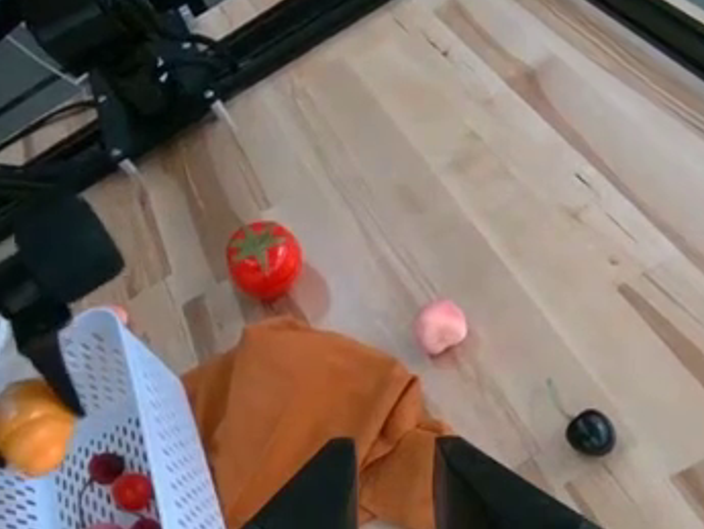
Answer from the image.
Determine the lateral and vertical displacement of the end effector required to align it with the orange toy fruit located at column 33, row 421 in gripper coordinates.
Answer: Left by 6.7 in, down by 4.0 in.
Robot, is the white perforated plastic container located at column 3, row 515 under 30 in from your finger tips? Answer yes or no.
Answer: Yes.
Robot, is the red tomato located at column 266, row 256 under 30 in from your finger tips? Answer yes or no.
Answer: Yes.
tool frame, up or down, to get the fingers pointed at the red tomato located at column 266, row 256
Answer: Down.
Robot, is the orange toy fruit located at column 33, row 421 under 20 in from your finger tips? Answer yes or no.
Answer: Yes.
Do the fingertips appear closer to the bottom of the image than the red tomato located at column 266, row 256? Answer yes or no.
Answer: Yes.
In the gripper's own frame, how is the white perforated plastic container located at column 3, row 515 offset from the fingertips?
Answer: Left by 9.1 in, down by 7.8 in, forward by 10.5 in.
